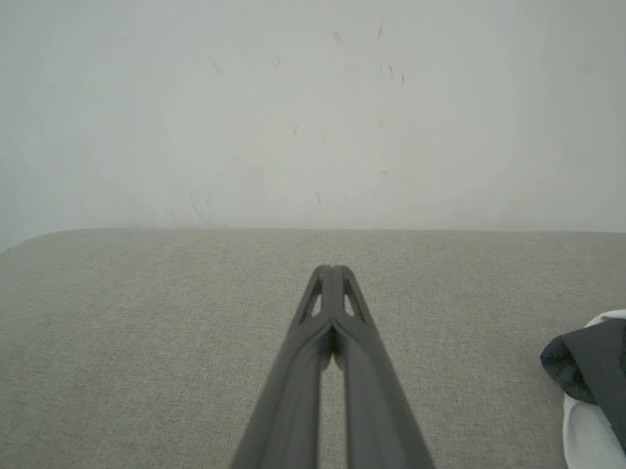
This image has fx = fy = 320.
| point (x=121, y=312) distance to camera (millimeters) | 338 |
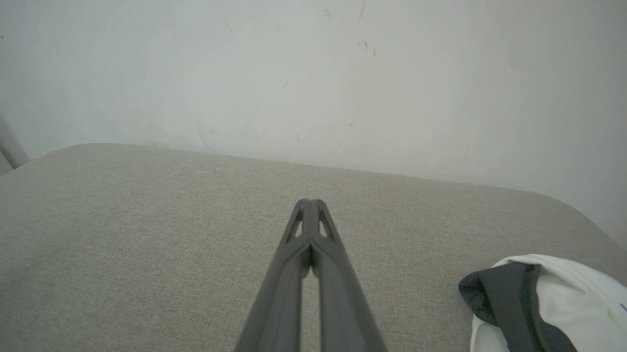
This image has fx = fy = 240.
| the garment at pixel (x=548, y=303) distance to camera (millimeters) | 193 |
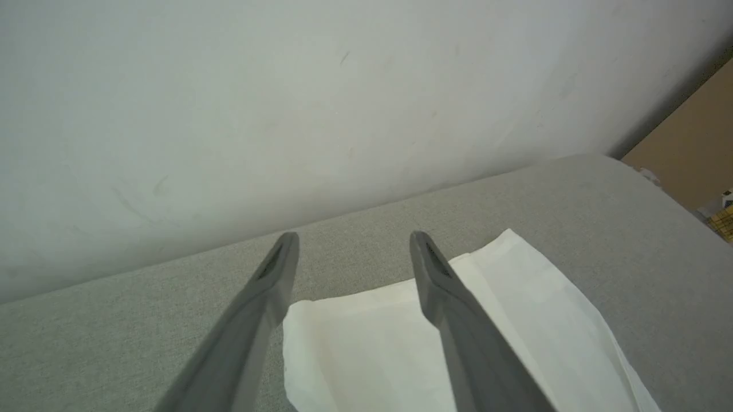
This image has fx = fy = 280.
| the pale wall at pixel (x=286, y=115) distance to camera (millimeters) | 292 |
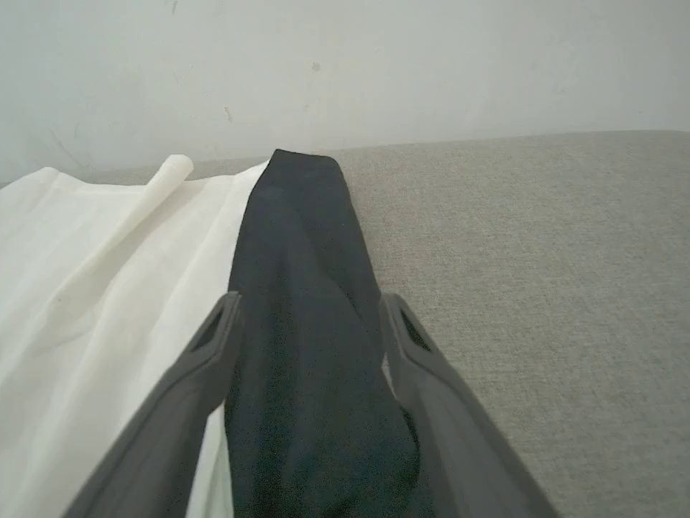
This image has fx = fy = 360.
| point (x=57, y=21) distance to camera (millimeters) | 377 |
